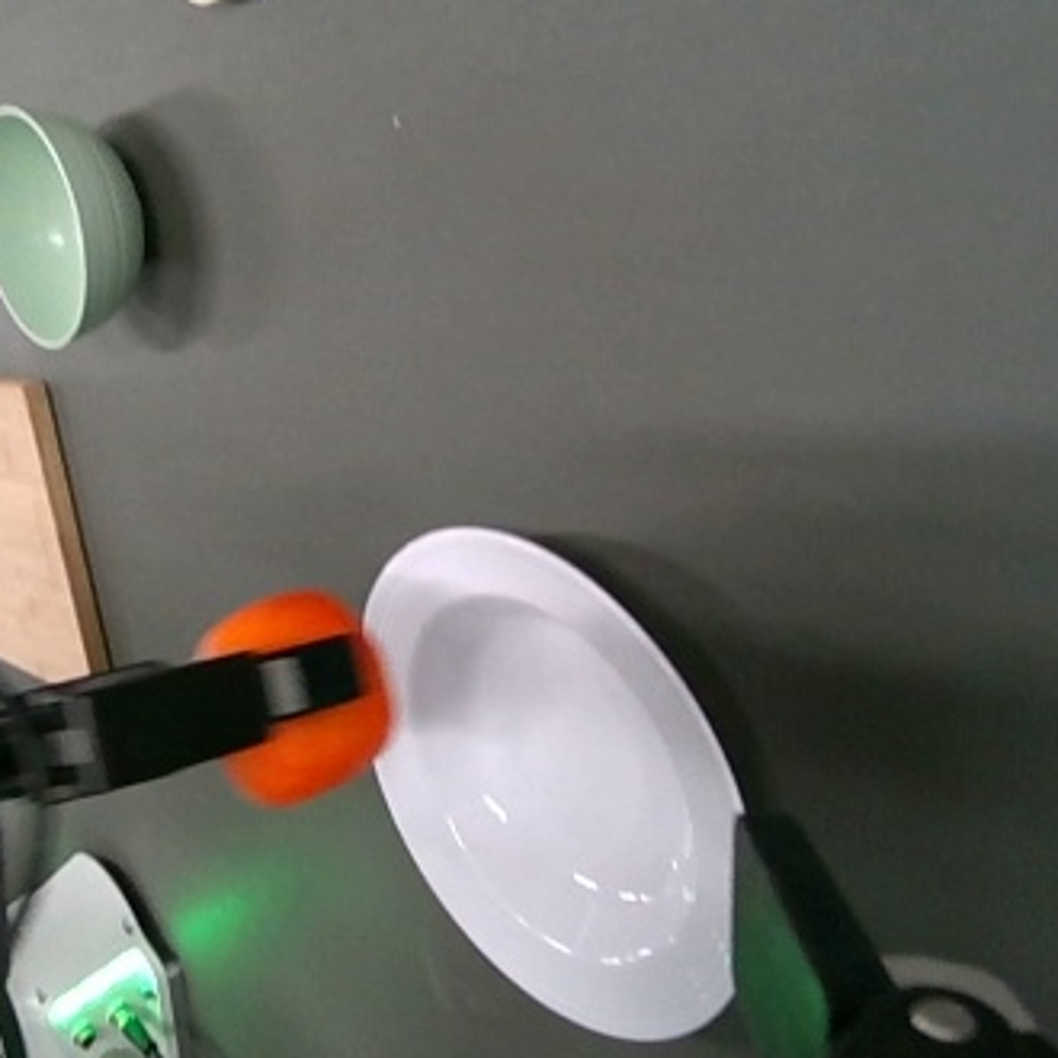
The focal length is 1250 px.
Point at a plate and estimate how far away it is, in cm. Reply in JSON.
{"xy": [556, 774], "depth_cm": 53.1}
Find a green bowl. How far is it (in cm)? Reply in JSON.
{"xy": [56, 283], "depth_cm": 73.0}
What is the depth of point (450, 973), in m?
0.654
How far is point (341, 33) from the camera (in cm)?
53.3
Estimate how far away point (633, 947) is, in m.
0.497
